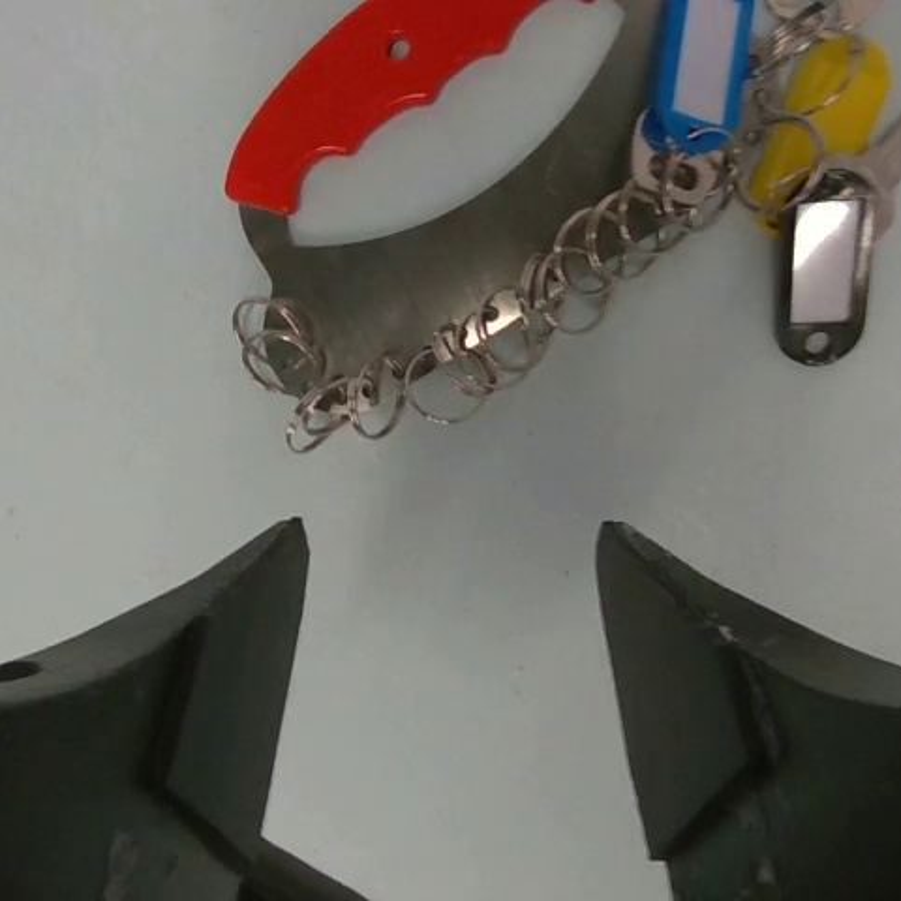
Operator: Which direction, left or right, would the yellow tag located at (847,122) travel in this view if relocated to the gripper's other side?
Robot: left
Operator: If you scanned the image starting at its left edge, which would you reach last, the red curved grip or the blue tag located at (697,102)?
Robot: the blue tag
Operator: Counting sideways only, which of the blue tag located at (697,102) or the yellow tag located at (847,122) sits farther from the left side of the frame?
Robot: the yellow tag
Operator: Does the silver key located at (885,164) sit sideways between the red curved grip and the image's right edge?
Robot: yes
